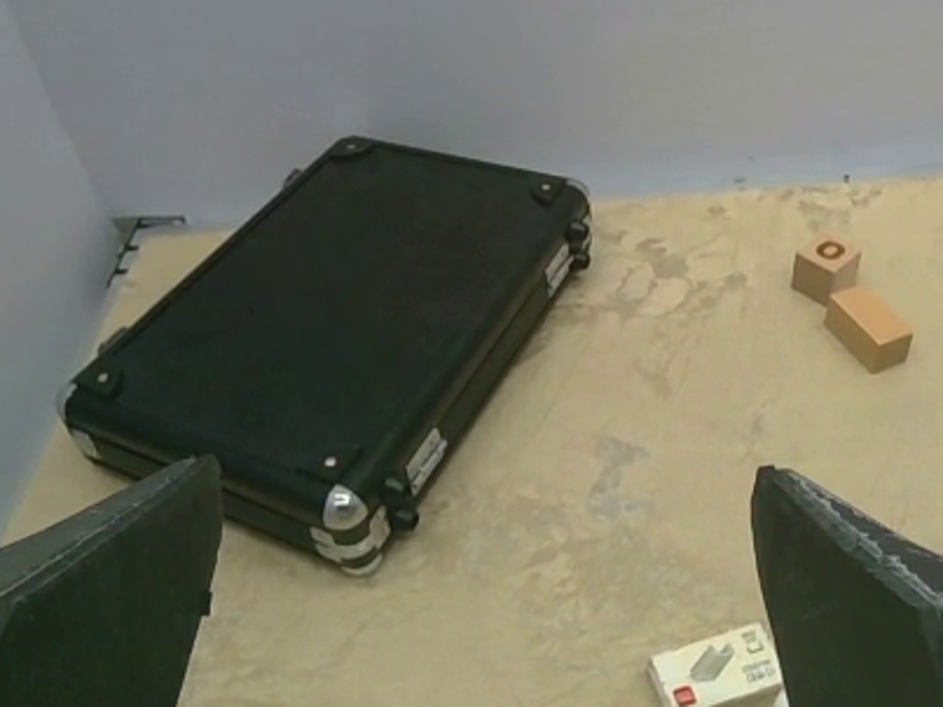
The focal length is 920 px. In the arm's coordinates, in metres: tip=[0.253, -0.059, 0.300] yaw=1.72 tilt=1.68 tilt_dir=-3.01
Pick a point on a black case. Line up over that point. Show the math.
Black case: at (326, 359)
Where the gripper would land: below the picture
Gap right in the picture ≈ -0.126 m
Gap up in the picture ≈ 0.273 m
Picture right, in the arm's axes = (cos(yaw), sin(yaw)) = (cos(1.72), sin(1.72)) = (-0.149, 0.989)
Picture up, in the arm's axes = (-sin(yaw), cos(yaw)) = (-0.989, -0.149)
Move = gap right × picture right + gap up × picture up = -0.126 × (-0.149, 0.989) + 0.273 × (-0.989, -0.149) = (-0.251, -0.165) m
Target = tip + move = (0.253, -0.059) + (-0.251, -0.165) = (0.002, -0.224) m
Length of the move = √((-0.251)² + (-0.165)²) = 0.300 m
Lined up already (within 0.02 m)? 0.300 ≥ 0.02, so no
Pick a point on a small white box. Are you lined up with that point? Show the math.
Small white box: at (705, 675)
Where the gripper would land: below the picture
Gap right in the picture ≈ 0.060 m
Gap up in the picture ≈ 0.103 m
Picture right, in the arm's axes = (cos(yaw), sin(yaw)) = (cos(1.72), sin(1.72)) = (-0.149, 0.989)
Picture up, in the arm's axes = (-sin(yaw), cos(yaw)) = (-0.989, -0.149)
Move = gap right × picture right + gap up × picture up = 0.060 × (-0.149, 0.989) + 0.103 × (-0.989, -0.149) = (-0.111, 0.044) m
Target = tip + move = (0.253, -0.059) + (-0.111, 0.044) = (0.142, -0.015) m
Length of the move = √((-0.111)² + 0.044²) = 0.119 m
Lined up (within 0.02 m)? 0.119 ≥ 0.02, so no
